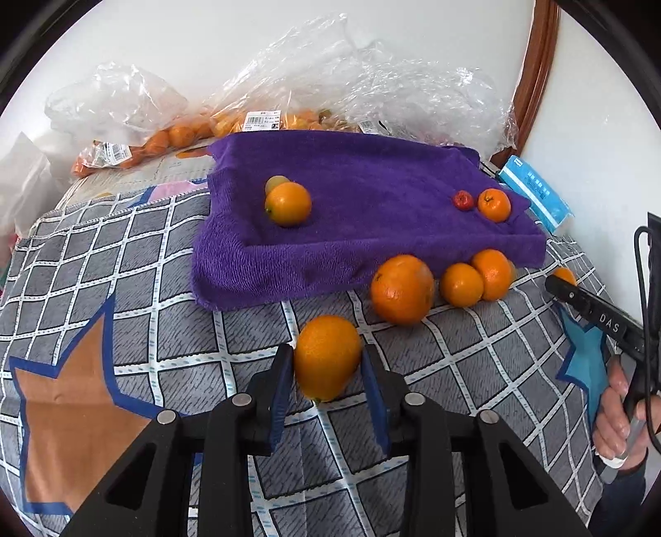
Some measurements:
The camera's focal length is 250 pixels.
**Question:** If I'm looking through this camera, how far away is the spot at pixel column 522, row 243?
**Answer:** 0.191 meters

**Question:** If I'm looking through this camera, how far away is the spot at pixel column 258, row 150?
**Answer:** 0.232 meters

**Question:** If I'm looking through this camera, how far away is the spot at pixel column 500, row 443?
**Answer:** 0.050 meters

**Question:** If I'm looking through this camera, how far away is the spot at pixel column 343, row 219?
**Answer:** 0.204 meters

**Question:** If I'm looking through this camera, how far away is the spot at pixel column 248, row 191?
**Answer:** 0.179 meters

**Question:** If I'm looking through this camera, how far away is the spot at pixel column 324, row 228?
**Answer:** 0.192 meters

